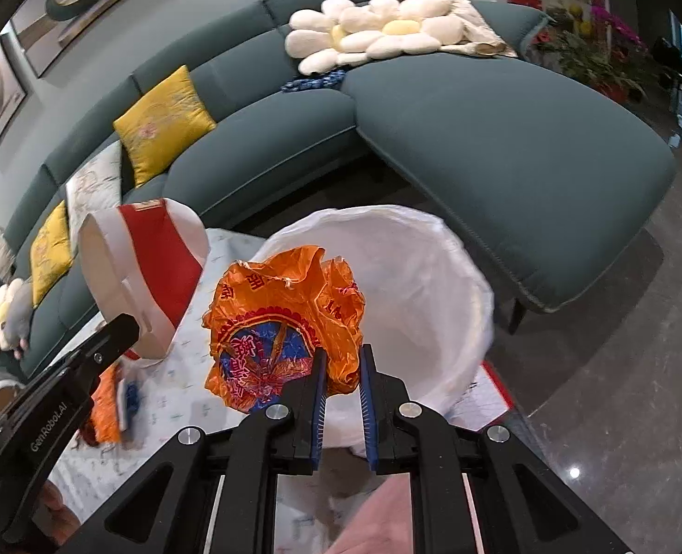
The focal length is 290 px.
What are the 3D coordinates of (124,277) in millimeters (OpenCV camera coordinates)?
(-110, 0, 115)

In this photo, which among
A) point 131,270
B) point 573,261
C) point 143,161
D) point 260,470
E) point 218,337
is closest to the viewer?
point 260,470

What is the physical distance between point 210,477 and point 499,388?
479mm

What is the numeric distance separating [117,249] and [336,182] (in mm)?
1112

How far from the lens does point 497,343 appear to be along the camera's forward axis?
0.618 meters

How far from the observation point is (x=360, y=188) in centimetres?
109.0

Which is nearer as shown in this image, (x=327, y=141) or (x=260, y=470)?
(x=260, y=470)

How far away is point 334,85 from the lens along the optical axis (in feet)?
2.777

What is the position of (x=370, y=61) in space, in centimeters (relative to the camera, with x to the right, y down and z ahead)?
(11.5, -86.4, 90.9)

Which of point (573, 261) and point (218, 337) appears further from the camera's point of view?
point (573, 261)

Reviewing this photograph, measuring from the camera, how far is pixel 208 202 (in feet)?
2.531

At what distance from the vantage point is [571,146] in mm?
374

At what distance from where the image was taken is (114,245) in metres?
0.107

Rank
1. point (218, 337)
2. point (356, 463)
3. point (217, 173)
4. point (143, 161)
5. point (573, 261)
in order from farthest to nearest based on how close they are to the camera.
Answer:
1. point (143, 161)
2. point (217, 173)
3. point (573, 261)
4. point (356, 463)
5. point (218, 337)

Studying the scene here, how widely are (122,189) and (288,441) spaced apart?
1429mm

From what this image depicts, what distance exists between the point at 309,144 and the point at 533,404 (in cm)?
91.2

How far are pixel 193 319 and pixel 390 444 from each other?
1.155 feet

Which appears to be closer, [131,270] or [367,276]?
[131,270]

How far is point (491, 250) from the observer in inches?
16.53

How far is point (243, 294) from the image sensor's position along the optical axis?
150 millimetres

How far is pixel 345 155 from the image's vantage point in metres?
0.865

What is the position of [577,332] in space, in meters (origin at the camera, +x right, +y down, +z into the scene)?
(0.617, 0.138, 0.550)

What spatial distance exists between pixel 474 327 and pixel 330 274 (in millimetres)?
139
